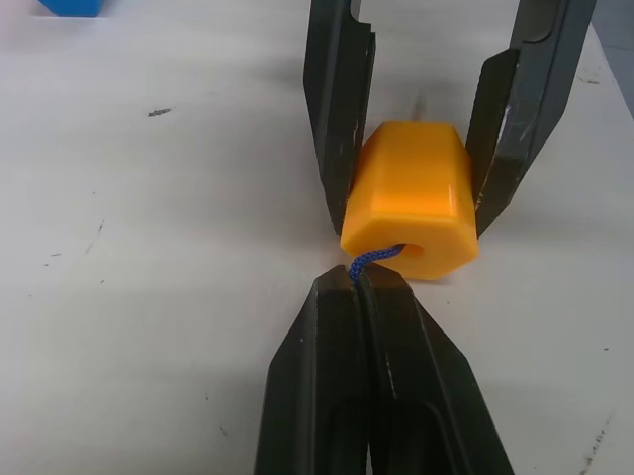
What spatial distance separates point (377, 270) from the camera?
9.0 cm

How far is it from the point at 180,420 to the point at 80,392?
2.5 centimetres

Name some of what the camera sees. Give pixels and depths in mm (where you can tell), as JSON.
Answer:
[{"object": "thin dark-blue lace", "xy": [365, 257]}, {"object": "small yellow plastic cube", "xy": [409, 204], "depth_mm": 85}]

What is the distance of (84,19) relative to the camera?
0.550 ft

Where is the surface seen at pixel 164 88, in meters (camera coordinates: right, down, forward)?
(-0.056, -0.055, 0.146)

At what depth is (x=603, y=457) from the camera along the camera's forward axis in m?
0.086

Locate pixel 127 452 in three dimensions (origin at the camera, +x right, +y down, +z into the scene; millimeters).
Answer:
(-41, 47, 86)

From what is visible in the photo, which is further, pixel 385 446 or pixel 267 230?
pixel 267 230

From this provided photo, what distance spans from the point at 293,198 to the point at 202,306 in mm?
40

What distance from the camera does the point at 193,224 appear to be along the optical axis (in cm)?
11.4

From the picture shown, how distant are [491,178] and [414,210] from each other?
0.023 metres

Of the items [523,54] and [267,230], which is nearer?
[523,54]

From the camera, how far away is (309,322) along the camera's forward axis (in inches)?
2.81

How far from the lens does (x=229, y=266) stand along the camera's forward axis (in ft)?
0.353

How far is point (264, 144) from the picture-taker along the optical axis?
13.0 centimetres

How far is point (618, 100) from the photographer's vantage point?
0.480 ft

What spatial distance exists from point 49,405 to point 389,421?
0.080 metres
